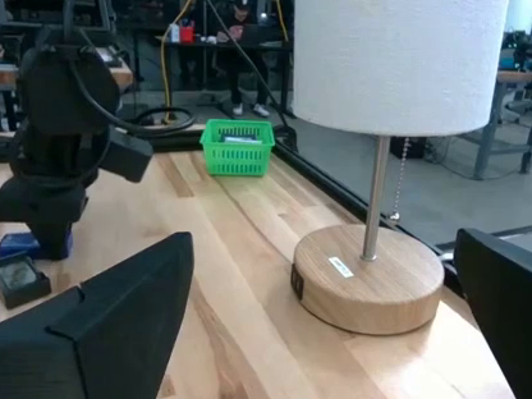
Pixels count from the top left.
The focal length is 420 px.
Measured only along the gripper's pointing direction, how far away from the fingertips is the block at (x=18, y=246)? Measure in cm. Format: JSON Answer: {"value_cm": 25.4}
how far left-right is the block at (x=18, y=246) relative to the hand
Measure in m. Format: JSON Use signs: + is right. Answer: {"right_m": -0.275}
